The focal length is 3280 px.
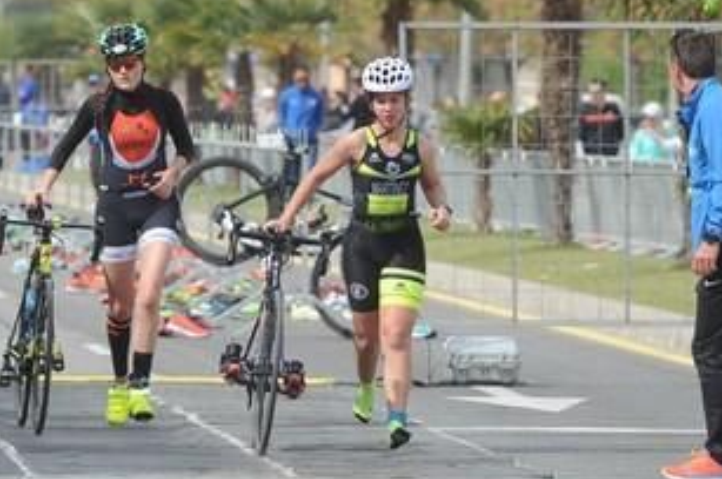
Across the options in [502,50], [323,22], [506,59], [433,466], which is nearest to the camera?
[433,466]

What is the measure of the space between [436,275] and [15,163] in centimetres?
1925

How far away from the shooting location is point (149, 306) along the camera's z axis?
53.8 feet

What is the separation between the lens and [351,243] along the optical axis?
51.7 ft

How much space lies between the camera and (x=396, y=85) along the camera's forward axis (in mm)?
15560

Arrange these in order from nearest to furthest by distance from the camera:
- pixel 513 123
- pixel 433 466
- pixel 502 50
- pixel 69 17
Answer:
pixel 433 466
pixel 513 123
pixel 502 50
pixel 69 17

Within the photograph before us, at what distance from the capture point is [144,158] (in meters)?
16.6

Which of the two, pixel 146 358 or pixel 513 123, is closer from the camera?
pixel 146 358

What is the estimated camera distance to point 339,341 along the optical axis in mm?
23610

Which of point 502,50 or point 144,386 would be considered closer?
point 144,386

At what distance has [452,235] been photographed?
115 feet

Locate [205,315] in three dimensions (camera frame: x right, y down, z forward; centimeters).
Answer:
(-114, 56, 2413)

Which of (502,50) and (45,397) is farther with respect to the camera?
(502,50)

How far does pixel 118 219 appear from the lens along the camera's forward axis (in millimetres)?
16635

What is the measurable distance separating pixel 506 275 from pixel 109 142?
46.0 ft

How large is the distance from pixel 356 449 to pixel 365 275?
0.83 m

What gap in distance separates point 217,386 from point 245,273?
542 centimetres

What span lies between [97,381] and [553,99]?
47.7 ft

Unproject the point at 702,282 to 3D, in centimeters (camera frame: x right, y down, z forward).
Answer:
(154, 20, 1479)

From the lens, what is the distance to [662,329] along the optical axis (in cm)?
2467

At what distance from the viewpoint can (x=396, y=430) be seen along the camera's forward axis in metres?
15.4

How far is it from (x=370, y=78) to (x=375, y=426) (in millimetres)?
2191

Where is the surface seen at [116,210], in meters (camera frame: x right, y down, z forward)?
(-1.24, -0.15, 16.63)
